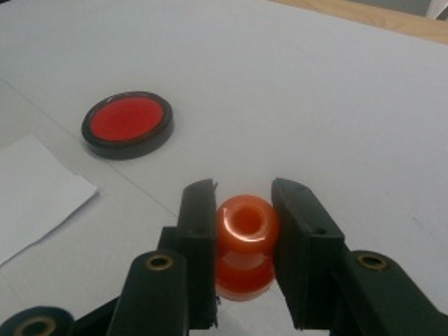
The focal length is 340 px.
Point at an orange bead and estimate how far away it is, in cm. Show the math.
Location: (248, 223)
Endpoints: (247, 196), (247, 298)
Size in the image = 298 - 196 = 102 px
Actual size ≈ 2.8 cm
Depth = focal length * actual size / size in the image = 340 * 2.8 / 102 = 9.3 cm
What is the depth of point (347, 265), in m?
0.07
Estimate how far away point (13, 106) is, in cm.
30.9
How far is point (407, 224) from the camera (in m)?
0.19
